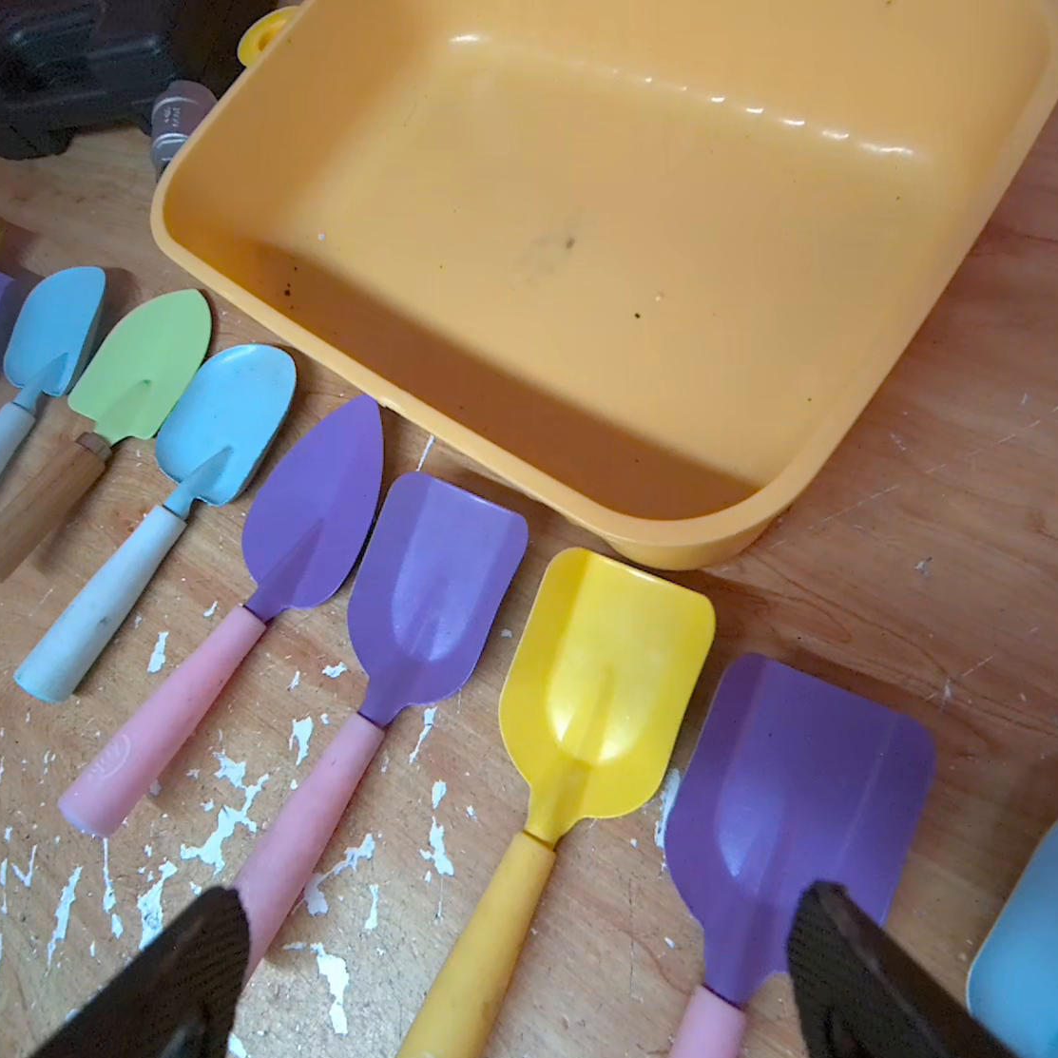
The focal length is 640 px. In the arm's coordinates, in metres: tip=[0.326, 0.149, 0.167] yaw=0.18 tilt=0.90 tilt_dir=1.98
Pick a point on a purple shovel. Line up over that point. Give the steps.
Purple shovel: at (797, 790)
Where the gripper would land: (637, 881)
Gap right in the image ≈ 0.057 m
Gap up in the image ≈ 0.028 m
Image right, in the arm's axes = (cos(yaw), sin(yaw)) = (cos(0.18), sin(0.18)) = (0.984, 0.179)
Image up, in the arm's axes = (-sin(yaw), cos(yaw)) = (-0.179, 0.984)
Move = gap right × image right + gap up × image up = 0.057 × (0.984, 0.179) + 0.028 × (-0.179, 0.984) = (0.051, 0.038) m
New position = tip + move = (0.326, 0.149) + (0.051, 0.038) = (0.377, 0.187) m
Distance to move = √(0.051² + 0.038²) = 0.064 m
Lined up to begin with (within 0.02 m)? 0.064 ≥ 0.02, so no
